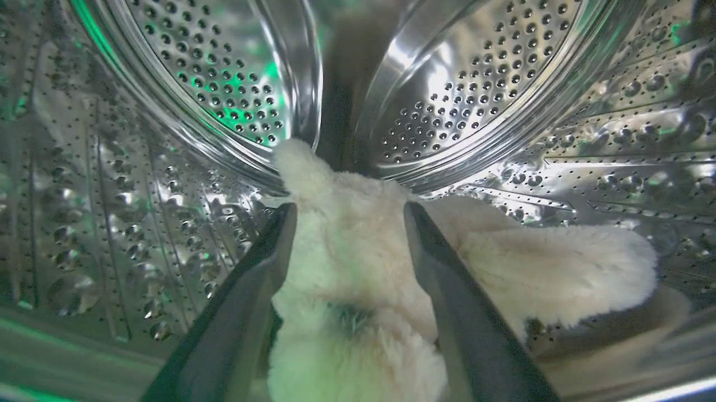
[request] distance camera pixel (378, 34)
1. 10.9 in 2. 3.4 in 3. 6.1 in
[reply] 1. 10.9 in
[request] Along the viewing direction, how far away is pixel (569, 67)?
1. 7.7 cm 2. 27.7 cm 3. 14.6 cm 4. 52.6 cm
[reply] 2. 27.7 cm
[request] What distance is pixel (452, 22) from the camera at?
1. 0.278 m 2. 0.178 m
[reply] 1. 0.278 m
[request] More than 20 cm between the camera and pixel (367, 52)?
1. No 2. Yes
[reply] 2. Yes
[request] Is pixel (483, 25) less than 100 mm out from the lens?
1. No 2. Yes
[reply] 1. No
